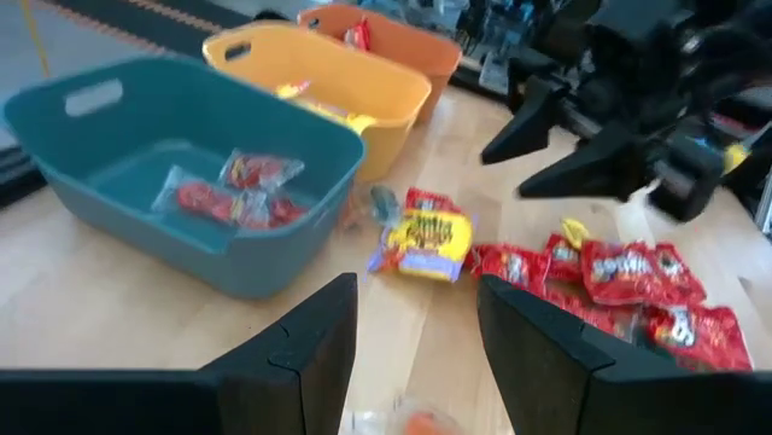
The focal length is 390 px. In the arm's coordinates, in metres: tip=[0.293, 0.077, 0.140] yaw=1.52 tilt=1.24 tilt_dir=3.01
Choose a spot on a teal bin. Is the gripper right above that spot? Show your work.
Teal bin: pixel (146, 115)
Going straight down, the gripper lands: below the picture
Gap right in the picture: about -0.197 m
Gap up in the picture: about 0.236 m
Picture right, in the arm's axes = (cos(yaw), sin(yaw)) = (cos(1.52), sin(1.52)) = (0.051, 0.999)
Picture up, in the arm's axes = (-sin(yaw), cos(yaw)) = (-0.999, 0.051)
Move = gap right * picture right + gap up * picture up = -0.197 * (0.051, 0.999) + 0.236 * (-0.999, 0.051) = (-0.246, -0.185) m
Goal = tip + move = (0.293, 0.077) + (-0.246, -0.185) = (0.047, -0.108) m
Distance to move = sqrt((-0.246)^2 + (-0.185)^2) = 0.308 m
Lined up (within 0.02 m)? 0.308 >= 0.02, so no
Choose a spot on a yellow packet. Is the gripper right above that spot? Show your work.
Yellow packet: pixel (425, 247)
Going straight down, the gripper lands: below the picture
Gap right in the picture: about 0.048 m
Gap up in the picture: about 0.157 m
Picture right, in the arm's axes = (cos(yaw), sin(yaw)) = (cos(1.52), sin(1.52)) = (0.051, 0.999)
Picture up, in the arm's axes = (-sin(yaw), cos(yaw)) = (-0.999, 0.051)
Move = gap right * picture right + gap up * picture up = 0.048 * (0.051, 0.999) + 0.157 * (-0.999, 0.051) = (-0.154, 0.056) m
Goal = tip + move = (0.293, 0.077) + (-0.154, 0.056) = (0.139, 0.133) m
Distance to move = sqrt((-0.154)^2 + 0.056^2) = 0.164 m
Lined up (within 0.02 m)? 0.164 >= 0.02, so no
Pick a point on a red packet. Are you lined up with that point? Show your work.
Red packet: pixel (695, 331)
Going straight down, the gripper lands: below the picture
Gap right in the picture: about 0.258 m
Gap up in the picture: about 0.103 m
Picture right, in the arm's axes = (cos(yaw), sin(yaw)) = (cos(1.52), sin(1.52)) = (0.051, 0.999)
Picture up, in the arm's axes = (-sin(yaw), cos(yaw)) = (-0.999, 0.051)
Move = gap right * picture right + gap up * picture up = 0.258 * (0.051, 0.999) + 0.103 * (-0.999, 0.051) = (-0.090, 0.263) m
Goal = tip + move = (0.293, 0.077) + (-0.090, 0.263) = (0.203, 0.340) m
Distance to move = sqrt((-0.090)^2 + 0.263^2) = 0.278 m
Lined up (within 0.02 m)? 0.278 >= 0.02, so no
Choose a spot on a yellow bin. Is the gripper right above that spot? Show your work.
Yellow bin: pixel (278, 54)
Going straight down, the gripper lands: below the picture
Gap right in the picture: about -0.122 m
Gap up in the picture: about 0.391 m
Picture right, in the arm's axes = (cos(yaw), sin(yaw)) = (cos(1.52), sin(1.52)) = (0.051, 0.999)
Picture up, in the arm's axes = (-sin(yaw), cos(yaw)) = (-0.999, 0.051)
Move = gap right * picture right + gap up * picture up = -0.122 * (0.051, 0.999) + 0.391 * (-0.999, 0.051) = (-0.397, -0.102) m
Goal = tip + move = (0.293, 0.077) + (-0.397, -0.102) = (-0.104, -0.025) m
Distance to move = sqrt((-0.397)^2 + (-0.102)^2) = 0.410 m
Lined up (within 0.02 m)? 0.410 >= 0.02, so no
